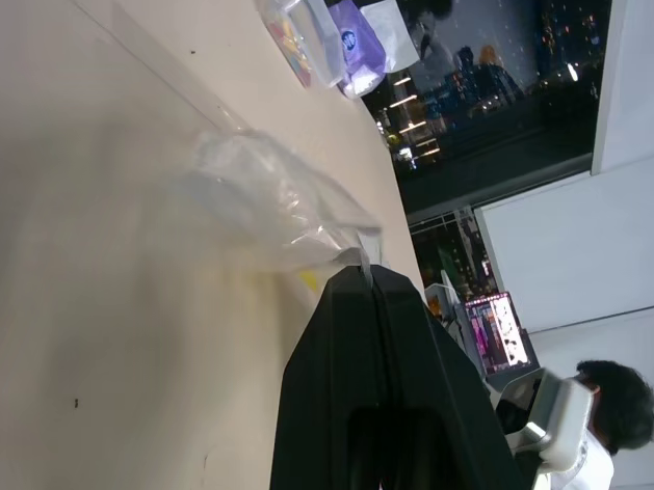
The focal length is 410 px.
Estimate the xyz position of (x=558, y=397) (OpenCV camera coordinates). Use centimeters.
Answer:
(11.6, 7.7, 20.6)

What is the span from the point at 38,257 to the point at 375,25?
2.224 feet

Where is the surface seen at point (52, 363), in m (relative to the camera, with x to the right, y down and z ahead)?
(-0.072, 0.031, 0.106)

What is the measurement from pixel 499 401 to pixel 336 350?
0.196m

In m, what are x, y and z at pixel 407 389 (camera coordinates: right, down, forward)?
(0.012, 0.021, 0.060)

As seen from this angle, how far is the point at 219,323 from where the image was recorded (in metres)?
0.168

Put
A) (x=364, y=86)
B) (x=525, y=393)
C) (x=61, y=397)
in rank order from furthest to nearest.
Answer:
(x=364, y=86)
(x=525, y=393)
(x=61, y=397)

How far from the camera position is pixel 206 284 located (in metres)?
0.167

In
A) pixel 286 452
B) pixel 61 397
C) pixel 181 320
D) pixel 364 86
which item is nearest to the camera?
pixel 286 452

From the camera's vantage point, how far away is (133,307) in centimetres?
13.2

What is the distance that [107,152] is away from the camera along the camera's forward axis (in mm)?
145

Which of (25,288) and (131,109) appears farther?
(131,109)

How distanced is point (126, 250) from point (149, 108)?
7.6 centimetres

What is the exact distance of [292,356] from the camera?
70 mm

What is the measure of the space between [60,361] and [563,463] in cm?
20.8

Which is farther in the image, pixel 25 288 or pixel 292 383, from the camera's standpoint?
pixel 25 288

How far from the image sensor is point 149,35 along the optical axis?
201 millimetres

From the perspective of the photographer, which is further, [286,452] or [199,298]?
[199,298]

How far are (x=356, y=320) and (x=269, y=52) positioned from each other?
1.246 feet

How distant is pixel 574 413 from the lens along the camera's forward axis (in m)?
0.198

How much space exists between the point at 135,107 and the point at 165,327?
3.71 inches

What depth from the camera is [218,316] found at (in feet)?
0.553

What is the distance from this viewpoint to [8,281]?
0.103 meters
